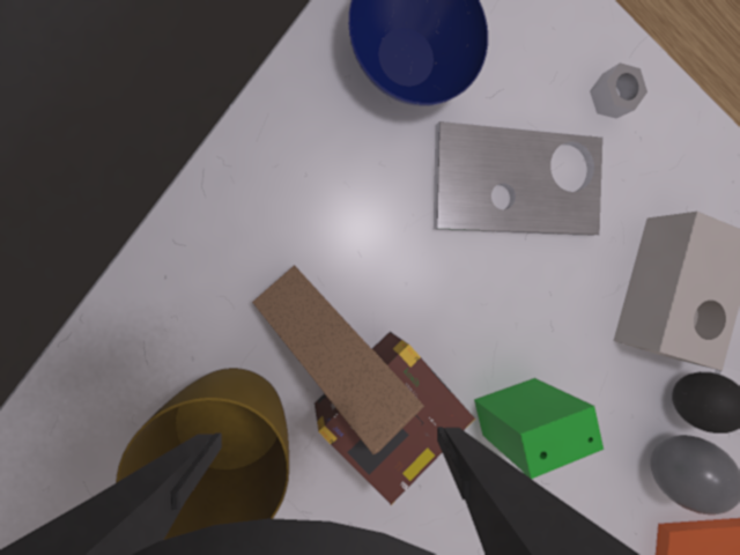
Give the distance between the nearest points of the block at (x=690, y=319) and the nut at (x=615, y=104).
10 centimeters
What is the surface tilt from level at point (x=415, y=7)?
42 deg
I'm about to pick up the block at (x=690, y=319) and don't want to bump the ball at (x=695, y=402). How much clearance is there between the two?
1 centimeter
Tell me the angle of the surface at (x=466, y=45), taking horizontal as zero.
52 deg
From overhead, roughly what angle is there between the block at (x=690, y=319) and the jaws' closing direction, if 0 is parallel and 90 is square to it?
73 deg
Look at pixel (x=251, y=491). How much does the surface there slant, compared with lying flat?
86 deg
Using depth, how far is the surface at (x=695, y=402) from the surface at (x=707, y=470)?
6 centimeters
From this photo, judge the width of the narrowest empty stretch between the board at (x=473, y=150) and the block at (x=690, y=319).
5 centimeters
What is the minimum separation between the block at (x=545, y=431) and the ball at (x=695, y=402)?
13 centimeters
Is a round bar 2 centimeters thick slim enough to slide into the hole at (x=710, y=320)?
Yes
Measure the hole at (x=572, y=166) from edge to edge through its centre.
5 centimeters
